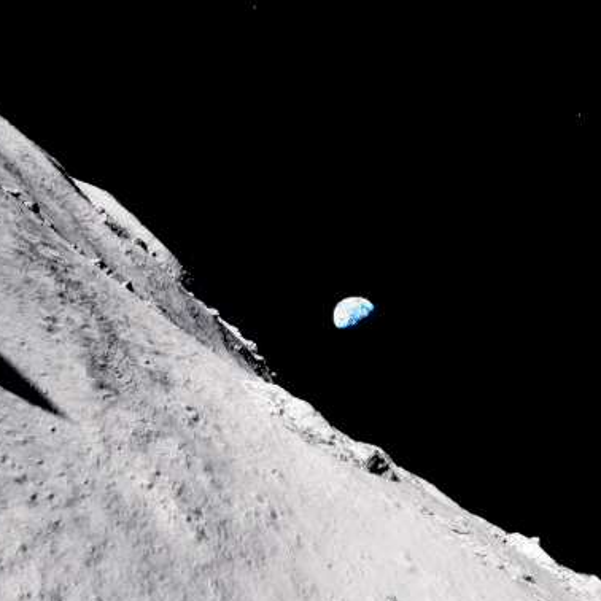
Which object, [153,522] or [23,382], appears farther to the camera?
[23,382]

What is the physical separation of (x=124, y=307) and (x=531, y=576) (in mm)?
37785

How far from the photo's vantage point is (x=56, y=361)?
71.3ft

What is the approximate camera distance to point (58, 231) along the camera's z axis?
83872 mm

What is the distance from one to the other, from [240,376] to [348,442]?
15954mm

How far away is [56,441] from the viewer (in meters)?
16.4

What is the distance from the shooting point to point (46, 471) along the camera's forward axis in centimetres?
1448

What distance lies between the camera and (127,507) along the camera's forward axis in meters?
15.6

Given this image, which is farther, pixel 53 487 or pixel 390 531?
pixel 390 531

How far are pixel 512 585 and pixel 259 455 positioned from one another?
1763cm

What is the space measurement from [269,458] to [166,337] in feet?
62.6

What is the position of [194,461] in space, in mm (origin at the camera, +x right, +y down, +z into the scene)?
(-4586, 7282, 22304)

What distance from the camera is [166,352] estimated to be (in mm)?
38307

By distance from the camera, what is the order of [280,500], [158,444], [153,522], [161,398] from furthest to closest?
[161,398] → [280,500] → [158,444] → [153,522]

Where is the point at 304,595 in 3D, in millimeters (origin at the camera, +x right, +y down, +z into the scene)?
(141, 10790, 17164)

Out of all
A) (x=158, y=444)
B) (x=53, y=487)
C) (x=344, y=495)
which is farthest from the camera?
(x=344, y=495)

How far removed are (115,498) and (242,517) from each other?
6191 mm

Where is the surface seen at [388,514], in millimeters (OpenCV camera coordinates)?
(5685, 13818, 30458)

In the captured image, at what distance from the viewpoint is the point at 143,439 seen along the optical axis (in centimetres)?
2093

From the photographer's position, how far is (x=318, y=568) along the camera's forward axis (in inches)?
777

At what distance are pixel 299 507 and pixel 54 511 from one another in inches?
556

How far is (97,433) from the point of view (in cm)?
1873

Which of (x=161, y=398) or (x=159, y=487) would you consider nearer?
(x=159, y=487)
